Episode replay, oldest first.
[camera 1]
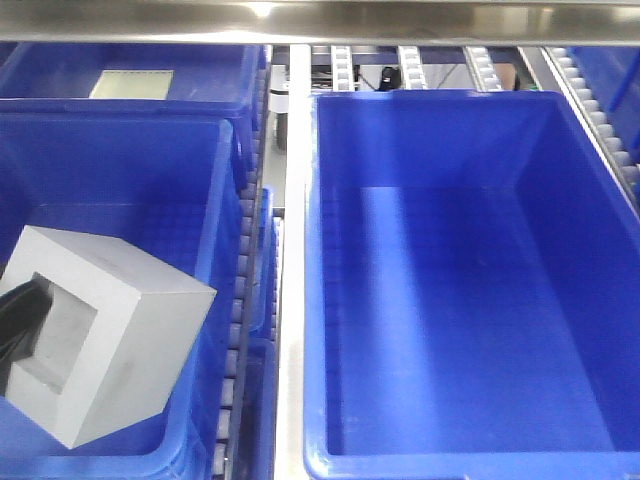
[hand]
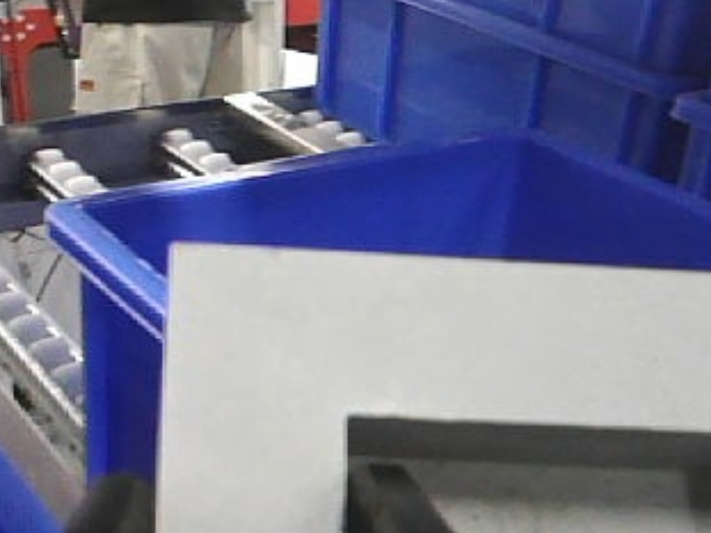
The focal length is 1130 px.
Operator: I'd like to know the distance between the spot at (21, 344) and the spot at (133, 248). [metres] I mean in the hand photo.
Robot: 0.254
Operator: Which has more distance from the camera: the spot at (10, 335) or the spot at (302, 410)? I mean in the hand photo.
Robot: spot at (10, 335)
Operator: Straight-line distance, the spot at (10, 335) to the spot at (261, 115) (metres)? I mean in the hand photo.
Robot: 0.460
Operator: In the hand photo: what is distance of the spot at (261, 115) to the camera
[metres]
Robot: 1.191
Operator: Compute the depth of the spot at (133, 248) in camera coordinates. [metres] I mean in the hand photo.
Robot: 0.593
